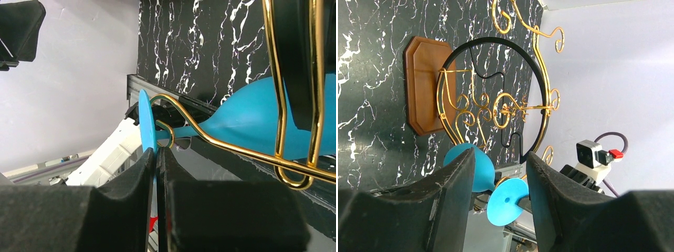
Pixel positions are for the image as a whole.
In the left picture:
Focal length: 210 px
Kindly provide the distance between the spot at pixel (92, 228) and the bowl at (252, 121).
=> 14.7 centimetres
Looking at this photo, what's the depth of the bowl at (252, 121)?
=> 16.1 centimetres
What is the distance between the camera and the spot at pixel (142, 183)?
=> 9.4 centimetres
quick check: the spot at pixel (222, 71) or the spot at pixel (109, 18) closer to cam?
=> the spot at pixel (222, 71)
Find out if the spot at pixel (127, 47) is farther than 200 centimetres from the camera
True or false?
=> false
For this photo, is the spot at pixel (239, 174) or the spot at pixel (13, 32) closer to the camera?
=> the spot at pixel (13, 32)
